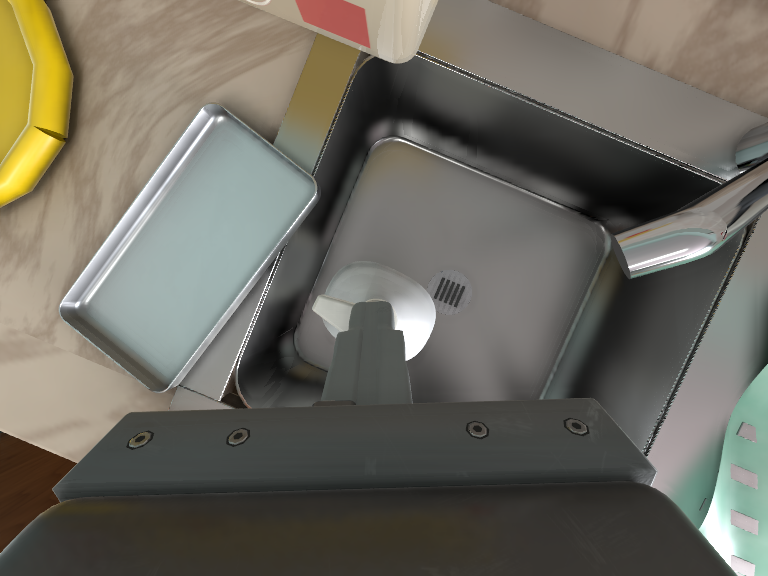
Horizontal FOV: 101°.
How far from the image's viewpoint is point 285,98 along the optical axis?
258 mm

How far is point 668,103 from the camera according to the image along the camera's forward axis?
250 millimetres

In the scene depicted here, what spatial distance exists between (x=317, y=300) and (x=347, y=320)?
0.021m

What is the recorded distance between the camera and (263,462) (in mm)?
61

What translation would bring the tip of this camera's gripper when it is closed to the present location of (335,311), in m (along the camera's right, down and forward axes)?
(-0.023, -0.002, 0.022)

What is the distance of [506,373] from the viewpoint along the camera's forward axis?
0.422 meters

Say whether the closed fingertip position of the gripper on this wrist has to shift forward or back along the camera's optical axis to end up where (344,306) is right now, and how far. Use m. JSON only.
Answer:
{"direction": "forward", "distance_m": 0.022}

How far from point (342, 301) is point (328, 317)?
0.012 m

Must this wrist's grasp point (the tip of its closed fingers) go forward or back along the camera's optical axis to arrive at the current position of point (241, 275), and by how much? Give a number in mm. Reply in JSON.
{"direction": "forward", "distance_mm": 96}

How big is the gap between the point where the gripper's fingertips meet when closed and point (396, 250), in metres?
0.264

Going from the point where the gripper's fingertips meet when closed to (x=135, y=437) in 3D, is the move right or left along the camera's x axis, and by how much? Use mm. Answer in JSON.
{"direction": "left", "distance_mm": 47}

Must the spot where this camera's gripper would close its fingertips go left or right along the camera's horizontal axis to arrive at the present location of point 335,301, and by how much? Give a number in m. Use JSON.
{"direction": "left", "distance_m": 0.023}

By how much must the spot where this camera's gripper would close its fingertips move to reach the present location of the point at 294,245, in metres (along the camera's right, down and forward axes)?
(-0.074, -0.054, 0.120)

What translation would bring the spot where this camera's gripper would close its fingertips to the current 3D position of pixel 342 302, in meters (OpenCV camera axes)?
(-0.019, -0.007, 0.022)

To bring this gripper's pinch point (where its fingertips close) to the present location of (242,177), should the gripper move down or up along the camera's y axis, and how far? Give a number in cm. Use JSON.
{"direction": "up", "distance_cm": 10.5}

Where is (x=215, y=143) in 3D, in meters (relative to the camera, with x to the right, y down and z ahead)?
(-0.137, -0.117, 0.257)

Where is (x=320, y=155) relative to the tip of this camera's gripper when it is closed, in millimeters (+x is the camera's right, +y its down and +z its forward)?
(-46, -124, 96)

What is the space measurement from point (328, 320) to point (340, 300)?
14 millimetres

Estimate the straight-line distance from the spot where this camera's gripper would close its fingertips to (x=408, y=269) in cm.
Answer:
26.1

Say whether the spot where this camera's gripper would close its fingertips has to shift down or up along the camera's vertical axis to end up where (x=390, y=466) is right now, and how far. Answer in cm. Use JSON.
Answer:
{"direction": "down", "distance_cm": 1.8}
